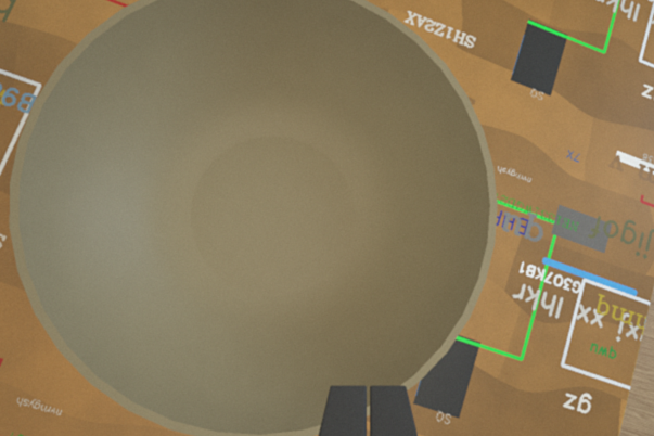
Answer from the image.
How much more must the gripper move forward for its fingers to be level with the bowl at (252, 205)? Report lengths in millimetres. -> 126
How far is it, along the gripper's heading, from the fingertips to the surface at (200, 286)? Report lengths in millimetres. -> 101
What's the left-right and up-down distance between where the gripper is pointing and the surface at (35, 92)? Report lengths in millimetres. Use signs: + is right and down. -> -147, -31
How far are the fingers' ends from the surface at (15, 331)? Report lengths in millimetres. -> 177
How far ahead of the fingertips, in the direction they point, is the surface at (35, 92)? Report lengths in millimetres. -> 147
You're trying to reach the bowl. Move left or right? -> left
